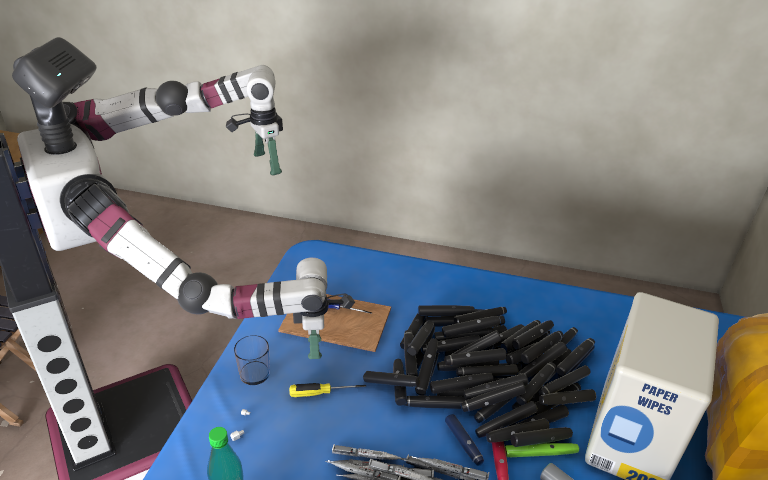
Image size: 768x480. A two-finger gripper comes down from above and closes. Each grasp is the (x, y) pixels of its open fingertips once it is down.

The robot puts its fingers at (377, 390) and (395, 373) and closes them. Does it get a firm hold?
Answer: Yes

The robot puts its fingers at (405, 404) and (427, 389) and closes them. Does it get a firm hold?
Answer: No

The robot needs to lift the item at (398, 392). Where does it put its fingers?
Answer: [[385, 394], [386, 369]]

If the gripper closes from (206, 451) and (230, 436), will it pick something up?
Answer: Yes

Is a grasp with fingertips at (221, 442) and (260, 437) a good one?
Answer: No

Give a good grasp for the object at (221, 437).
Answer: [[205, 449], [234, 441]]

